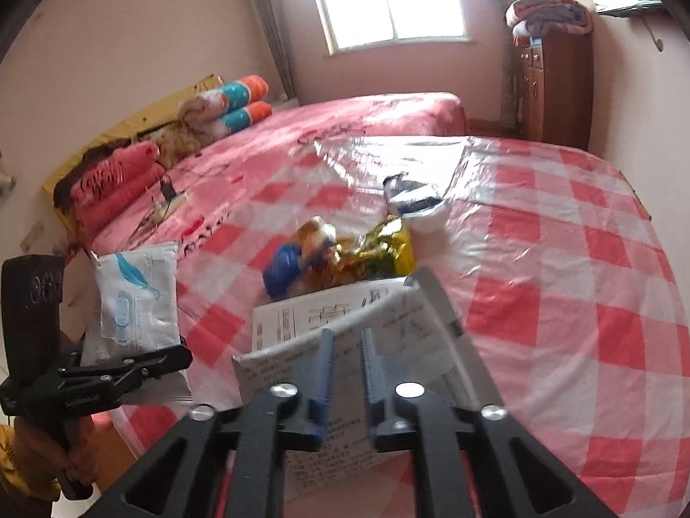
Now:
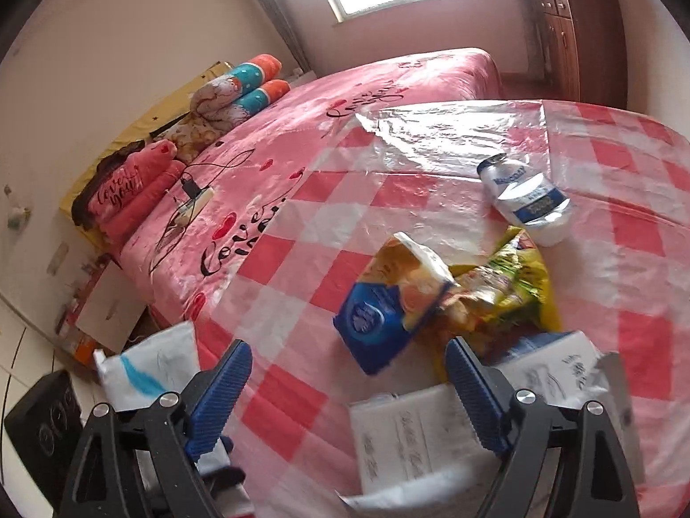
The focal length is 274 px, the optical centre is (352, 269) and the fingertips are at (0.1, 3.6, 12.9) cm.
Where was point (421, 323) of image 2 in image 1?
[309, 265]
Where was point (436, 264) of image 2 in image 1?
[327, 229]
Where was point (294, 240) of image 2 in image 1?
[246, 227]
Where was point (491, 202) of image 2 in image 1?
[387, 204]
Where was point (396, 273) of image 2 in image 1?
[301, 237]
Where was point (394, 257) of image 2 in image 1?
[303, 228]
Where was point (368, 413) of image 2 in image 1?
[263, 310]
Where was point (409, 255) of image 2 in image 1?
[315, 226]
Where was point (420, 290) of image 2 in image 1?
[313, 244]
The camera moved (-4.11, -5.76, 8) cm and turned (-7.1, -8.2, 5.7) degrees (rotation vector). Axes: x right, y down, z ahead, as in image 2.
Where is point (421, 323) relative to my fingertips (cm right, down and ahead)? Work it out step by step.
Same point in image 1: (309, 265)
Lens distortion: small
With the camera's turn undone = (309, 265) rotated by (7.1, 8.2, -5.7) degrees = (346, 233)
Shift in y = 233 − 323 = -90 px
Pixels from centre = 233 − 269 = -36 px
Depth = (focal length × move down − pixels from centre × move ahead) / shift = (274 × (-5.76) − (-36) × 8) / (-90) = (-1578.24 − (-288)) / (-90) = -1290.24 / (-90) = 14.3 cm
Right of the camera ≈ 3.8 cm
Down from the camera ≈ 2.9 cm
From the fingertips = (right, down, depth) − fingertips = (3.8, 2.9, 14.3) − (0.1, 3.6, 12.9) = (3.7, -0.7, 1.4) cm
Would closing now pinch that exact spot? no
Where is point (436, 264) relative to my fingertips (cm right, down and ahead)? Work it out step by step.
Same point in image 1: (327, 229)
Lens distortion: small
With the camera's turn undone = (327, 229) rotated by (7.1, 8.2, -5.7) degrees = (360, 195)
Shift in x = 360 − 436 = -76 px
Pixels from centre = 360 − 352 = 8 px
Depth = (focal length × move right − pixels from centre × move ahead) / shift = (274 × (-4.11) − 8 × 8) / (-76) = (-1126.14 − 64) / (-76) = -1190.14 / (-76) = 15.7 cm
Right of the camera ≈ 5.0 cm
Down from the camera ≈ -0.3 cm
From the fingertips = (right, down, depth) − fingertips = (5.0, -0.3, 15.7) − (0.1, 3.6, 12.9) = (4.9, -3.9, 2.8) cm
Would closing now pinch that exact spot? no
